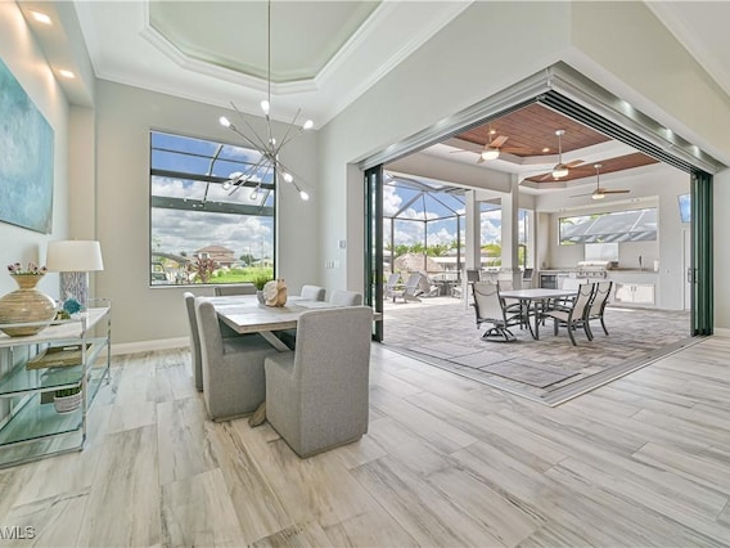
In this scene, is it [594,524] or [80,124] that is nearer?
[594,524]

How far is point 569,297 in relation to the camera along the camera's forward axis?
18.7 feet

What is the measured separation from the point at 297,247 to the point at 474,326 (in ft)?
11.5

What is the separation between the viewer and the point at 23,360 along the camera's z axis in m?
2.41

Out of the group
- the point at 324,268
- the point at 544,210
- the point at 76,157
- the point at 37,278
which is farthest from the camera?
the point at 544,210

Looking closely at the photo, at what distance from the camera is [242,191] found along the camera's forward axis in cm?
510

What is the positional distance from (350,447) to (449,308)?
7.14 metres

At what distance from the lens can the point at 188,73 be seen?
164 inches

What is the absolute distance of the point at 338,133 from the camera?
5027mm

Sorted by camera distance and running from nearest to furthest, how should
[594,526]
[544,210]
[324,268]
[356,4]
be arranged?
[594,526] < [356,4] < [324,268] < [544,210]

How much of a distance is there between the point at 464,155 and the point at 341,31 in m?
4.13

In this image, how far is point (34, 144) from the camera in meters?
2.58

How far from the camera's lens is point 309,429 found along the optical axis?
6.34ft

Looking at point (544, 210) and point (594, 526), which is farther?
point (544, 210)

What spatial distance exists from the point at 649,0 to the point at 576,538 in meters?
4.28

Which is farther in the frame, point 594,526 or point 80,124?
point 80,124

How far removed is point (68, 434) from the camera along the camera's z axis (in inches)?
82.8

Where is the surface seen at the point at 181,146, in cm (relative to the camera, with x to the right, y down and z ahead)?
(-261, -182, 471)

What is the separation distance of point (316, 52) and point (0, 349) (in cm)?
402

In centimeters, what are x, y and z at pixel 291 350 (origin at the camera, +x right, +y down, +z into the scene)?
(-56, 57, 251)

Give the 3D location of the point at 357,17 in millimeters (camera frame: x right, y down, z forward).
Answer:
(-75, -2573, 3366)

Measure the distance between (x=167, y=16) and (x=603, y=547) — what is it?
201 inches

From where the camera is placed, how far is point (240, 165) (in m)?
5.12
